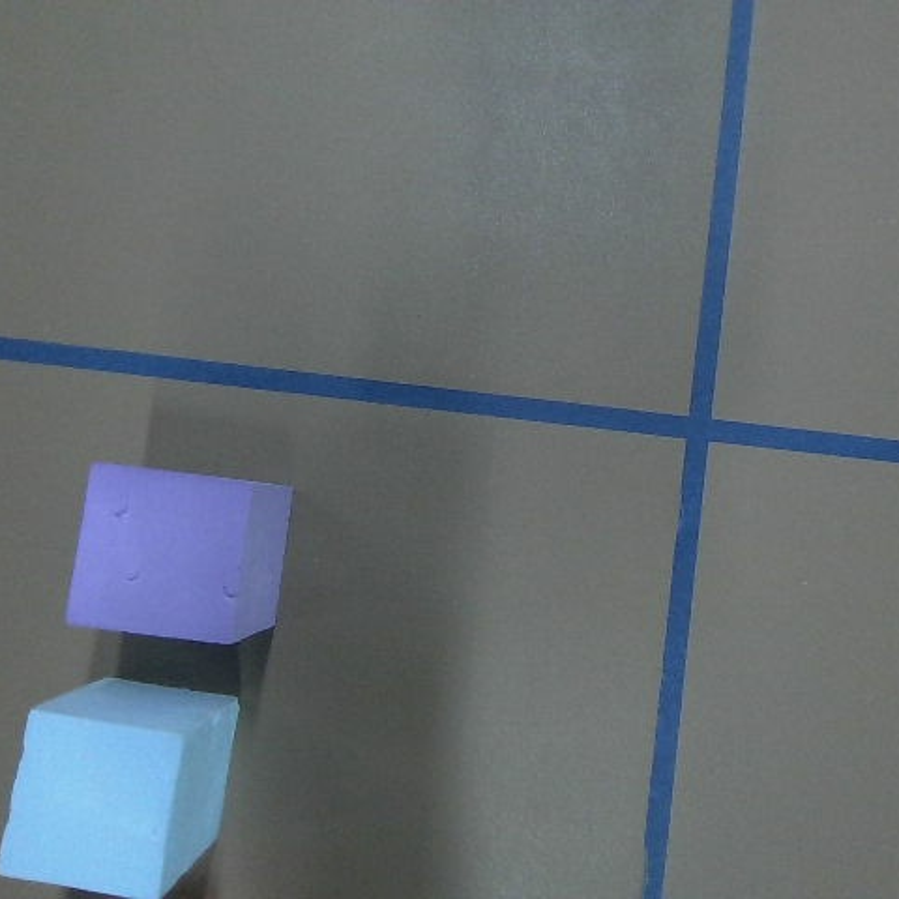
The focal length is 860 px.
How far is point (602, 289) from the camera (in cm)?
38.7
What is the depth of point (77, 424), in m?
0.38
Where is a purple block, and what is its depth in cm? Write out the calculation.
Location: (178, 551)
Edges: (80, 542), (282, 568)
Apparent size = √((282 - 80)² + (568 - 542)²) = 204 px
Real size ≈ 7.8 cm
Depth = focal length × real size / apparent size = 860 × 7.8 / 204 = 32.9 cm
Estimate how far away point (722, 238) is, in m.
0.39
